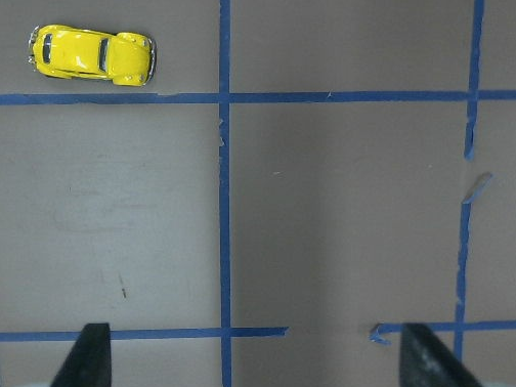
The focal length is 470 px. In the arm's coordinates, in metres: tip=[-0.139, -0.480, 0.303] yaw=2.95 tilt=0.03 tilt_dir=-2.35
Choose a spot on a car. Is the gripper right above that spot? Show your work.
Car: at (65, 52)
Where the gripper would land: (223, 196)
Error right in the picture ~ -0.137 m
Error up in the picture ~ 0.135 m
Picture right, in the arm's axes = (cos(yaw), sin(yaw)) = (cos(2.95), sin(2.95)) = (-0.982, 0.190)
Picture up, in the arm's axes = (-sin(yaw), cos(yaw)) = (-0.190, -0.982)
Move = error right * picture right + error up * picture up = -0.137 * (-0.982, 0.190) + 0.135 * (-0.190, -0.982) = (0.109, -0.159) m
Goal = tip + move = (-0.139, -0.480) + (0.109, -0.159) = (-0.030, -0.639) m
Length of the move = sqrt(0.109**2 + (-0.159)**2) = 0.193 m
Lined up (within 0.02 m)? 0.193 >= 0.02, so no
